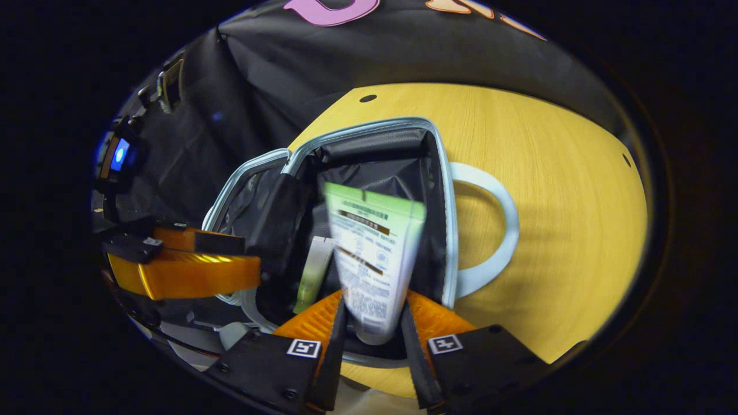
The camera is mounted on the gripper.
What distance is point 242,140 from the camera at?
roughly 586 millimetres

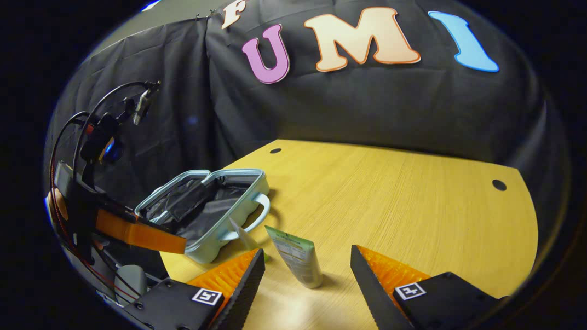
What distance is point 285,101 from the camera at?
roughly 740 millimetres

